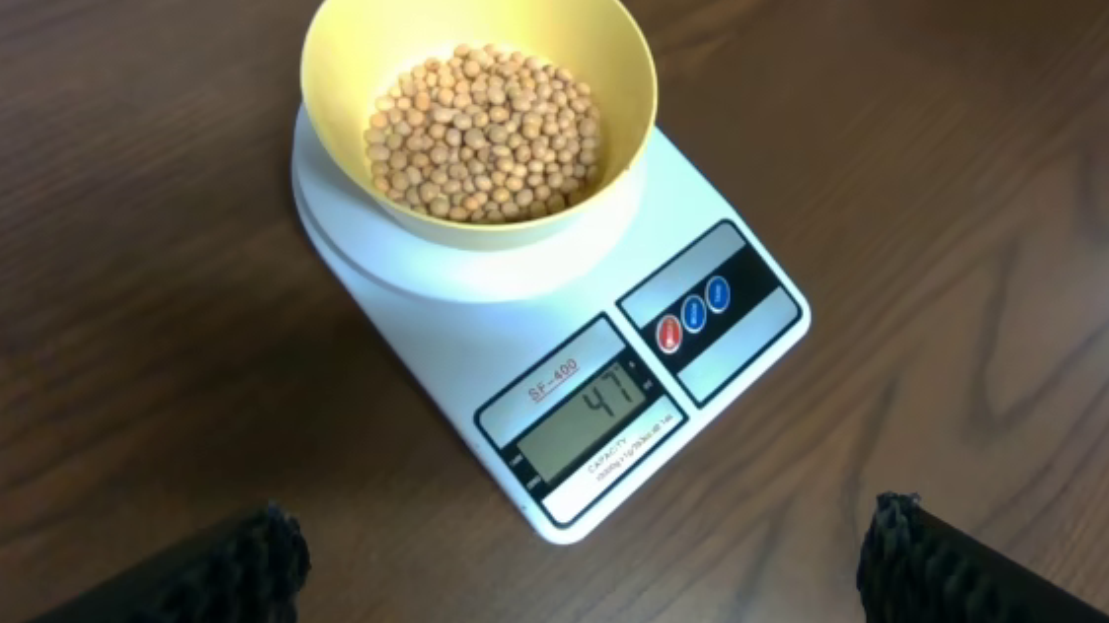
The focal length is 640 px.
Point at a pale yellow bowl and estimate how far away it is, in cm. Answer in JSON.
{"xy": [407, 8], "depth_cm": 24.3}
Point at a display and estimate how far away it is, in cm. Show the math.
Pixel: (608, 397)
Endpoints: (531, 462), (632, 380)
Span in pixels = √((632 − 531)² + (462 − 380)²) = 130 px
Actual span ≈ 5.1 cm
Depth = focal length × actual span / span in pixels = 640 × 5.1 / 130 = 25.1 cm
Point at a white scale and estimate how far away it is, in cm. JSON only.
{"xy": [581, 342], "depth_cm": 25.7}
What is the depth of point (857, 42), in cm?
36.6
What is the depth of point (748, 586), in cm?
25.6
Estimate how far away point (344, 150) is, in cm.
22.0
